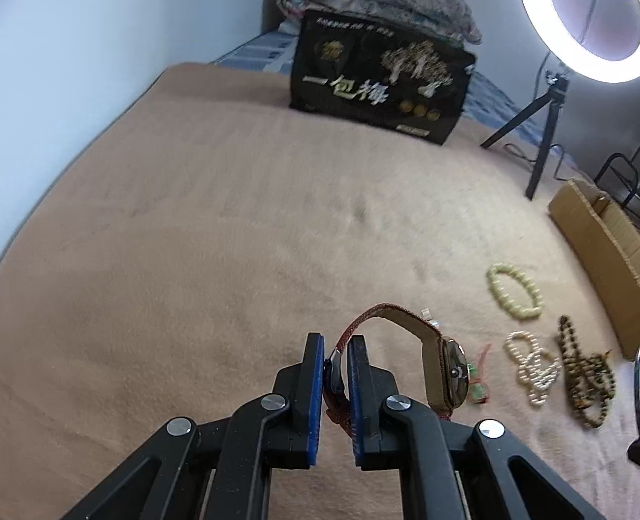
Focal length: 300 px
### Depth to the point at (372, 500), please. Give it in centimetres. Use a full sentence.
The point at (372, 500) appears at a camera distance of 12.4 cm.

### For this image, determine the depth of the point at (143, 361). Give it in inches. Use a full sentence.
Seen from the camera, the point at (143, 361) lies at a depth of 5.9 in.

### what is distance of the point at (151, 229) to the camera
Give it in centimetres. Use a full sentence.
The estimated depth of the point at (151, 229) from the camera is 20.9 cm.

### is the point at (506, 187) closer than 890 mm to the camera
yes

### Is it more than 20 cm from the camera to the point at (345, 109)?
yes

